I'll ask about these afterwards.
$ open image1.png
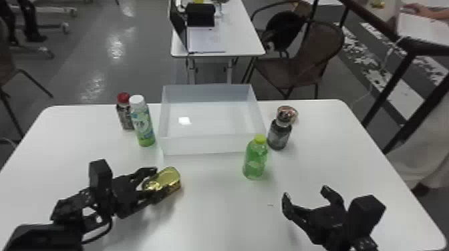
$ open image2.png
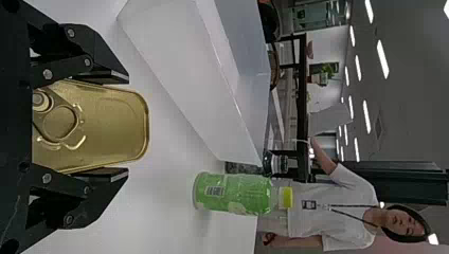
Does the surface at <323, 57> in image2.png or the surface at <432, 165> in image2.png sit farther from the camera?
The surface at <323, 57> in image2.png, by depth.
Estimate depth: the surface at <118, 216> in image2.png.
Roughly 0.23 meters.
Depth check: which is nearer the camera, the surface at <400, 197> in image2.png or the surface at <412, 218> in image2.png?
I'd say the surface at <412, 218> in image2.png.
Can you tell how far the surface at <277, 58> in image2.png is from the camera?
About 1.75 meters from the camera.
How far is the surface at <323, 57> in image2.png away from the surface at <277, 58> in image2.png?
About 8.52 meters.
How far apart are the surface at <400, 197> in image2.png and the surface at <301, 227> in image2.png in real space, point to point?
Best guess: 0.84 meters.
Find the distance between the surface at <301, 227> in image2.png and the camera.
Roughly 1.50 meters from the viewpoint.
